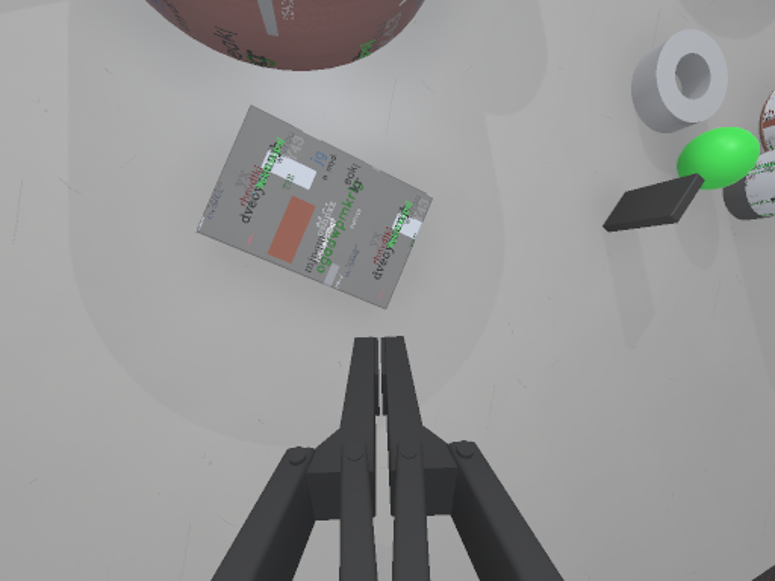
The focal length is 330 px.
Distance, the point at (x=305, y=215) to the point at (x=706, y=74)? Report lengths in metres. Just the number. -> 0.31
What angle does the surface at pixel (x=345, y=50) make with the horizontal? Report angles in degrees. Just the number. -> 87
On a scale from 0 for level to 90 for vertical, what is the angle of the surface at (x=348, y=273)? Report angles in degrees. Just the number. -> 0
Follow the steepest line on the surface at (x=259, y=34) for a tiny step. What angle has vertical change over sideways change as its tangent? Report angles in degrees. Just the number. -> 87
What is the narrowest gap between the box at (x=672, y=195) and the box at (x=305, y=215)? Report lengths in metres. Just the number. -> 0.14
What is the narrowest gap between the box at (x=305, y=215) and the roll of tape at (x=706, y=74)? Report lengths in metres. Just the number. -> 0.19
